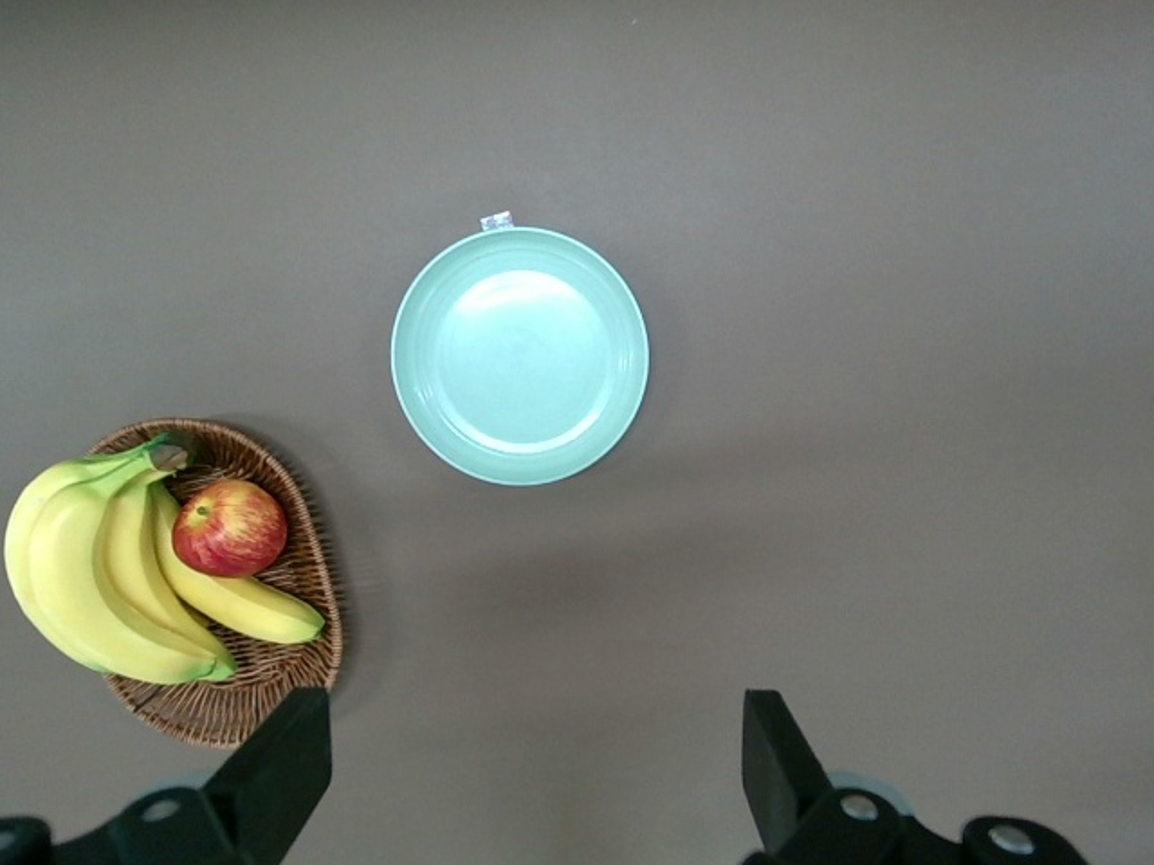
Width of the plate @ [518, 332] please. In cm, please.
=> Approximately 19.6 cm.
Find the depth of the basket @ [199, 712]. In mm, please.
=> Approximately 585 mm.
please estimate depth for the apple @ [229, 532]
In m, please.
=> Approximately 0.509 m.
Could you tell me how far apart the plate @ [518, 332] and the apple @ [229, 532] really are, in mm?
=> Approximately 261 mm.
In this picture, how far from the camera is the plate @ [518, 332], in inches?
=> Approximately 21.6 in.
